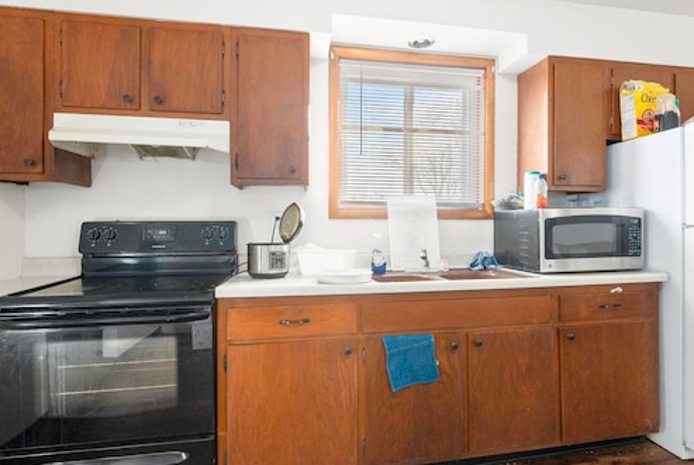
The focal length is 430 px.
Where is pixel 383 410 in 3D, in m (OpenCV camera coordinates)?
(0.17, 0.83, 1.96)

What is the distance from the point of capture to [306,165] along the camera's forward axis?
2.28m

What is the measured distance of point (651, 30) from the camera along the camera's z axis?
2746 millimetres

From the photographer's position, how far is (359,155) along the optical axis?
275 cm

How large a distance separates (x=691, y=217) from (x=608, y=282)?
52 centimetres

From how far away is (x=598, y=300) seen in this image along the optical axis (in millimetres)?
2207

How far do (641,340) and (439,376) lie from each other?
1183mm

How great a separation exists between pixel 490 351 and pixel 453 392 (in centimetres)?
27

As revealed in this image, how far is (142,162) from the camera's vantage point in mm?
2461

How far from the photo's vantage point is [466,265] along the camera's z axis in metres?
2.77

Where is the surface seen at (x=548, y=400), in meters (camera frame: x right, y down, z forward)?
(1.03, 0.86, 2.13)

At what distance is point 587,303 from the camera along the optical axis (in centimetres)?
219

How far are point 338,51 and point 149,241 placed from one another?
1596 mm

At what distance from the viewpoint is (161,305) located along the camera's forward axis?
1.73 meters

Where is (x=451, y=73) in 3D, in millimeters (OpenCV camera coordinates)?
(702, -1061, 2868)

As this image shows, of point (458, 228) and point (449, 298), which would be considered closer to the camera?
point (449, 298)

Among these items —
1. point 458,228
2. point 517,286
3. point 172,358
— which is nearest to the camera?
point 172,358

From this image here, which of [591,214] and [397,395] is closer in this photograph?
[397,395]

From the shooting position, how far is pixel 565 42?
2620 mm

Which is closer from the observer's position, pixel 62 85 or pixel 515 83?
pixel 62 85

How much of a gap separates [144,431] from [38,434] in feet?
1.24

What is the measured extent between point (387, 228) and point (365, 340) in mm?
920

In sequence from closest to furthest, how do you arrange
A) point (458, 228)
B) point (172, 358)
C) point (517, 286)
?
1. point (172, 358)
2. point (517, 286)
3. point (458, 228)
